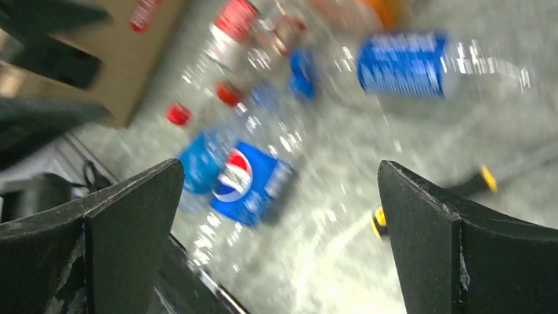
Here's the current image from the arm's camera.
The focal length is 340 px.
Prompt: If a sideways scanning beam hits the bottle near <378, 67> after the red cap near <178, 114>, is it travelling toward the right or left?
Response: Right

Prompt: Tap the bottle near <378, 67> on its left side, camera view. Does the bottle near <378, 67> end up farther or closer, relative to the red cap near <178, 114>?
Response: Farther

